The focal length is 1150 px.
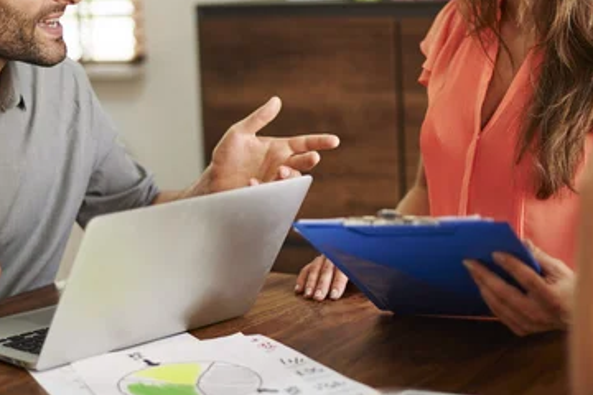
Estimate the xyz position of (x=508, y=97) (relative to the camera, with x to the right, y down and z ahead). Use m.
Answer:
(0.35, -0.16, 1.88)

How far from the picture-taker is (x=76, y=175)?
210cm

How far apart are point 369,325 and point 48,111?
843 mm

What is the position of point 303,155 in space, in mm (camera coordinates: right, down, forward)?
(11, -64, 1765)

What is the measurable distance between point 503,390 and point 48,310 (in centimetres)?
68

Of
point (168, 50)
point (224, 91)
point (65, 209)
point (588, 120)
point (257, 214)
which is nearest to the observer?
point (257, 214)

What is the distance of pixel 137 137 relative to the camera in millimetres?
3987

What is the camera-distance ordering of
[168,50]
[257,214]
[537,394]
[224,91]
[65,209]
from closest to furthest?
[537,394] < [257,214] < [65,209] < [224,91] < [168,50]

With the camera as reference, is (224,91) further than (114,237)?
Yes

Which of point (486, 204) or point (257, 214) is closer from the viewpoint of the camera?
point (257, 214)

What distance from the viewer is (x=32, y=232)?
6.63ft

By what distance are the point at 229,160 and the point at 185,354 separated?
0.50m

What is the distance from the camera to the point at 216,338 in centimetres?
147

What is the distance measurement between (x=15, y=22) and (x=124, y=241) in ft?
2.77

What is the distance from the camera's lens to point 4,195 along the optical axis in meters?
1.98

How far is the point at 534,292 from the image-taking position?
1.33 metres

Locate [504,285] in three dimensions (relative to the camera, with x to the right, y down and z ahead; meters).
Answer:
(0.24, 0.10, 1.34)

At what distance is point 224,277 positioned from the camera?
1.49 metres

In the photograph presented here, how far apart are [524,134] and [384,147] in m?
1.22

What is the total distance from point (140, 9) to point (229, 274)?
2.55 meters

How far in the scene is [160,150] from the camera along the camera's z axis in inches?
155

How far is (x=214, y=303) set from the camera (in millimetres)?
1510

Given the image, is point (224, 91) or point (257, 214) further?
point (224, 91)
